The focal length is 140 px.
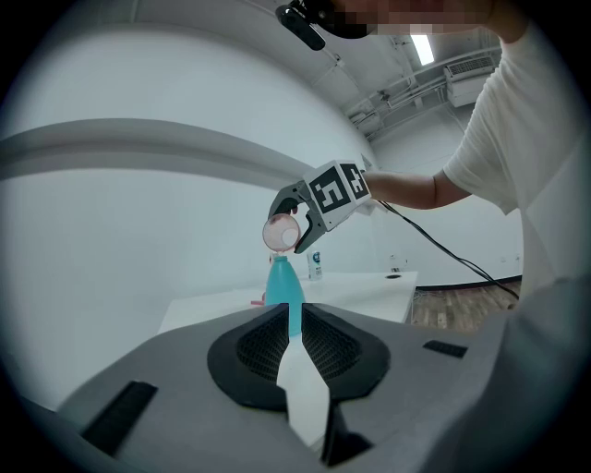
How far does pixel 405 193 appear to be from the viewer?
0.270 metres

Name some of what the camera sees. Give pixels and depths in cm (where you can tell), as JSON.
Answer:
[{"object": "bench", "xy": [360, 291], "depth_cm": 41.0}, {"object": "small clear bottle", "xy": [316, 267]}, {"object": "container", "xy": [284, 287], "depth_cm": 22.6}]

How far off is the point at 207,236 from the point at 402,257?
8.581ft

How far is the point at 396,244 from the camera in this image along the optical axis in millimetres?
2064

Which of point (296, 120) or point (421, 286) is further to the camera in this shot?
point (421, 286)

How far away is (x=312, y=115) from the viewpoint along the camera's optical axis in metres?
1.159

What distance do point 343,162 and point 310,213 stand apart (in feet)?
0.345

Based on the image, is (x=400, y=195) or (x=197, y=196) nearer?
(x=400, y=195)

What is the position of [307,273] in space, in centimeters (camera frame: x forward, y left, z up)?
(92.8, -7.8, -25.5)

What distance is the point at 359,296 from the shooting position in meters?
0.372

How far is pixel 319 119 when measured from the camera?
1.224m

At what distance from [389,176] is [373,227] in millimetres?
1829

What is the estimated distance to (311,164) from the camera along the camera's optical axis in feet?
3.139

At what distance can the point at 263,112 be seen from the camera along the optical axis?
0.745 metres

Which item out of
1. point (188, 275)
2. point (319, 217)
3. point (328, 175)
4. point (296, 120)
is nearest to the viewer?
point (328, 175)

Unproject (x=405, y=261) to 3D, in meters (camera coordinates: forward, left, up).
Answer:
(1.943, -1.807, -0.421)

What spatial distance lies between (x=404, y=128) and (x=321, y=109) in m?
1.887

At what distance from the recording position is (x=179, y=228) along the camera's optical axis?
51.4 cm
